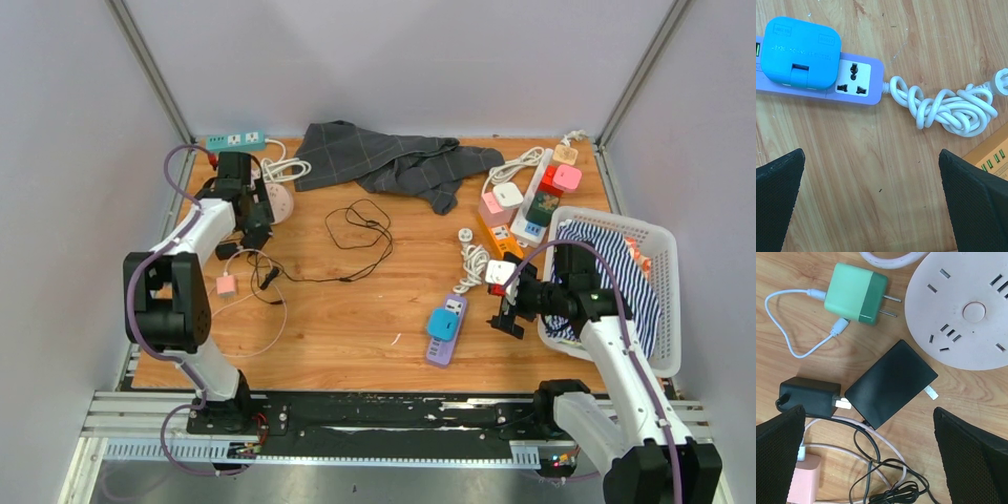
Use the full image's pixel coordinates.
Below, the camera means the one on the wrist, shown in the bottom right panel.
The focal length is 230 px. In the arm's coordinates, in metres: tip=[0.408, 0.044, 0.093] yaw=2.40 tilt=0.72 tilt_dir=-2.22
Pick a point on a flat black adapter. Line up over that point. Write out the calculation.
Flat black adapter: at (892, 384)
Spot straight below the gripper: (873, 393)
Error right in the picture ~ 0.016 m
Error up in the picture ~ 0.009 m
Picture right, in the arm's axes = (cos(yaw), sin(yaw)) = (cos(2.40), sin(2.40)) = (-0.737, 0.675)
Picture up, in the arm's axes = (-sin(yaw), cos(yaw)) = (-0.675, -0.737)
Move = error right * picture right + error up * picture up = 0.016 * (-0.737, 0.675) + 0.009 * (-0.675, -0.737) = (-0.018, 0.004) m
Target = tip + move = (0.408, 0.044) + (-0.018, 0.004) = (0.390, 0.048) m
Distance to move = sqrt((-0.018)**2 + 0.004**2) = 0.018 m
Already lined up (within 0.02 m)? 0.018 < 0.02, so yes
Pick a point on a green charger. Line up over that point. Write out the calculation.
Green charger: at (858, 293)
Spot straight below the gripper: (873, 393)
Error right in the picture ~ -0.013 m
Error up in the picture ~ 0.083 m
Picture right, in the arm's axes = (cos(yaw), sin(yaw)) = (cos(2.40), sin(2.40)) = (-0.737, 0.675)
Picture up, in the arm's axes = (-sin(yaw), cos(yaw)) = (-0.675, -0.737)
Move = error right * picture right + error up * picture up = -0.013 * (-0.737, 0.675) + 0.083 * (-0.675, -0.737) = (-0.046, -0.070) m
Target = tip + move = (0.408, 0.044) + (-0.046, -0.070) = (0.362, -0.026) m
Distance to move = sqrt((-0.046)**2 + (-0.070)**2) = 0.084 m
Already lined up (within 0.02 m)? 0.084 >= 0.02, so no
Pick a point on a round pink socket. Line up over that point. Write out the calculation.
Round pink socket: at (986, 307)
Spot straight below the gripper: (873, 393)
Error right in the picture ~ 0.077 m
Error up in the picture ~ 0.068 m
Picture right, in the arm's axes = (cos(yaw), sin(yaw)) = (cos(2.40), sin(2.40)) = (-0.737, 0.675)
Picture up, in the arm's axes = (-sin(yaw), cos(yaw)) = (-0.675, -0.737)
Move = error right * picture right + error up * picture up = 0.077 * (-0.737, 0.675) + 0.068 * (-0.675, -0.737) = (-0.103, 0.002) m
Target = tip + move = (0.408, 0.044) + (-0.103, 0.002) = (0.305, 0.046) m
Distance to move = sqrt((-0.103)**2 + 0.002**2) = 0.103 m
Already lined up (within 0.02 m)? 0.103 >= 0.02, so no
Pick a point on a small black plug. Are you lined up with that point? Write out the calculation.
Small black plug: at (809, 396)
Spot straight below the gripper: (873, 393)
Error right in the picture ~ -0.055 m
Error up in the picture ~ -0.003 m
Picture right, in the arm's axes = (cos(yaw), sin(yaw)) = (cos(2.40), sin(2.40)) = (-0.737, 0.675)
Picture up, in the arm's axes = (-sin(yaw), cos(yaw)) = (-0.675, -0.737)
Move = error right * picture right + error up * picture up = -0.055 * (-0.737, 0.675) + (-0.003) * (-0.675, -0.737) = (0.043, -0.035) m
Target = tip + move = (0.408, 0.044) + (0.043, -0.035) = (0.451, 0.009) m
Distance to move = sqrt(0.043**2 + (-0.035)**2) = 0.055 m
Lined up (within 0.02 m)? 0.055 >= 0.02, so no
